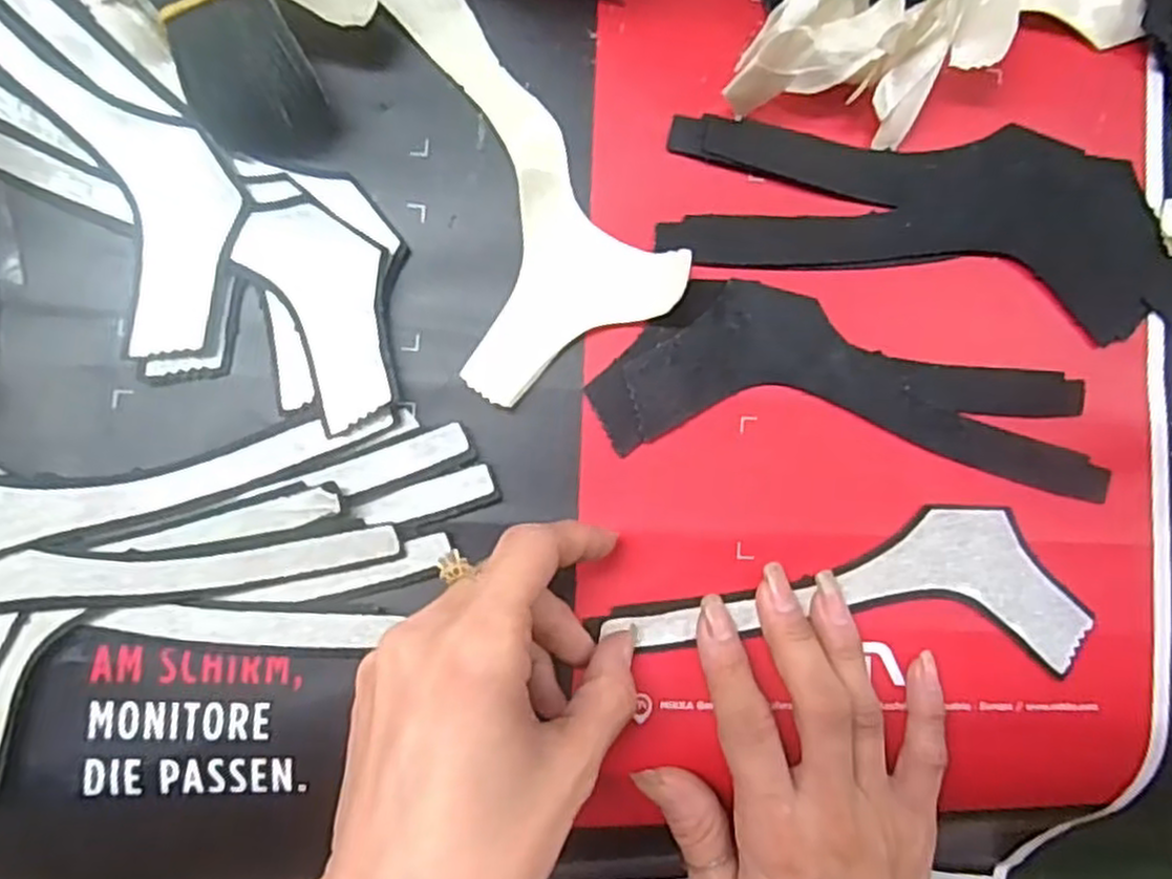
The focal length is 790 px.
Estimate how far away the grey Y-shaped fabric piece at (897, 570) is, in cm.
29.3
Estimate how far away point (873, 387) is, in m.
0.295
